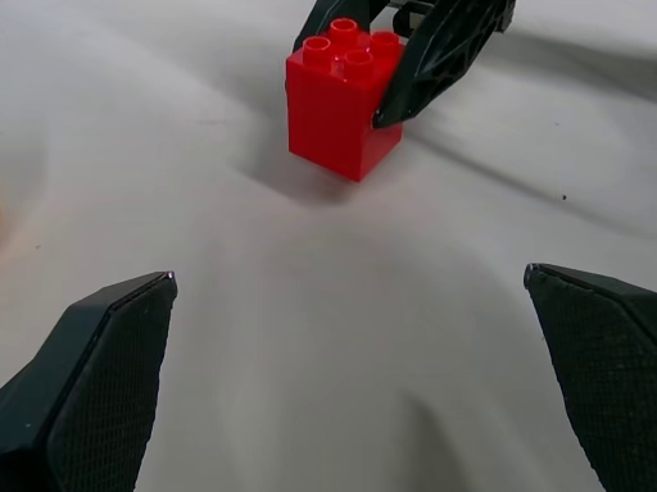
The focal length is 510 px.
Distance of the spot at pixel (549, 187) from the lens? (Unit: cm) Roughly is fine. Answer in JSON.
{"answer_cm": 20}
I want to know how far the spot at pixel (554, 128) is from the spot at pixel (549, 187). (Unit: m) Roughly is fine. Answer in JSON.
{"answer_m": 0.05}
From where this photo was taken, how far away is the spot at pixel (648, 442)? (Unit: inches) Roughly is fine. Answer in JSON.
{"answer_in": 3}
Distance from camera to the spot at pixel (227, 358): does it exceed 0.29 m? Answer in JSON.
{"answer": false}
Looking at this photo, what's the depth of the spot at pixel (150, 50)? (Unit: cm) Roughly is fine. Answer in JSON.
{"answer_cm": 26}
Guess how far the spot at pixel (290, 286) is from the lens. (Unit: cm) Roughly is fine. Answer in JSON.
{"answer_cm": 16}
